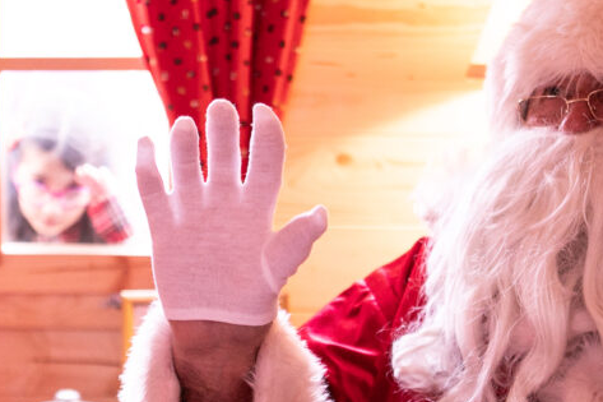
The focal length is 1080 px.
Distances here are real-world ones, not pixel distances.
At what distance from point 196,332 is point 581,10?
692mm

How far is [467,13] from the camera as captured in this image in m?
2.35

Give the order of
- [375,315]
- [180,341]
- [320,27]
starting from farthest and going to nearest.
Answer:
[320,27] > [375,315] > [180,341]

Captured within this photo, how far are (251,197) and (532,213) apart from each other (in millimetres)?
424

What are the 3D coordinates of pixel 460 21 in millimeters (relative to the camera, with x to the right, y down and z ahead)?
(343, -388, 2353)

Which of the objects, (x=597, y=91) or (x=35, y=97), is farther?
(x=35, y=97)

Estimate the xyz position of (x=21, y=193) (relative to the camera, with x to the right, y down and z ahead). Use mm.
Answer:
(-651, -18, 2472)

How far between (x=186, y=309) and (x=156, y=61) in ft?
3.68

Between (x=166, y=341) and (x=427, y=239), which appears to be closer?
(x=166, y=341)

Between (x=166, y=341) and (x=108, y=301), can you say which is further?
(x=108, y=301)

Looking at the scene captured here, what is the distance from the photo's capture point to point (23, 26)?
2.47 m

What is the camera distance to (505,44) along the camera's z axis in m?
1.60

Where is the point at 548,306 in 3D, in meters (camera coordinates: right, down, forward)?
(0.31, 0.13, 1.35)

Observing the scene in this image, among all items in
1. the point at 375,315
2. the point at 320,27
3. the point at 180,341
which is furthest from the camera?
the point at 320,27

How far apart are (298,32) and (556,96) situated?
2.87 feet

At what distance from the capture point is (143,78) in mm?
2471

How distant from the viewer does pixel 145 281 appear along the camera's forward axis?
2405 mm

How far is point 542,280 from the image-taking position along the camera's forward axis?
4.49ft

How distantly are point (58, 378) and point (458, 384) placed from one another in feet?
4.19

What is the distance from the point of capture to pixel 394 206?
240 centimetres

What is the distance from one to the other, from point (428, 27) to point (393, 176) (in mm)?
332

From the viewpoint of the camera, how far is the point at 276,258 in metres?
1.17

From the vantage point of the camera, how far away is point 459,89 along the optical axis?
93.2 inches
